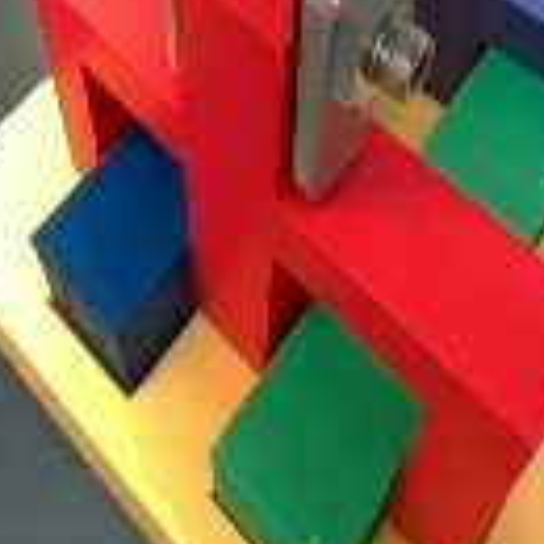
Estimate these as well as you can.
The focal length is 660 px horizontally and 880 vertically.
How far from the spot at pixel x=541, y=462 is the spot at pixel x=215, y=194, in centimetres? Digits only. 10.9
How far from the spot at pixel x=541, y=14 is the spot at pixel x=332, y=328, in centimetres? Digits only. 10.0
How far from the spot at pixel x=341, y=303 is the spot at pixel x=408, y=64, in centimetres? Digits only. 4.9
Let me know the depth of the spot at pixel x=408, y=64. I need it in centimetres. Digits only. 10.8
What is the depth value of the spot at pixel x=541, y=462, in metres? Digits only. 0.191
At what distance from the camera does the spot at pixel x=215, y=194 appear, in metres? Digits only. 0.162
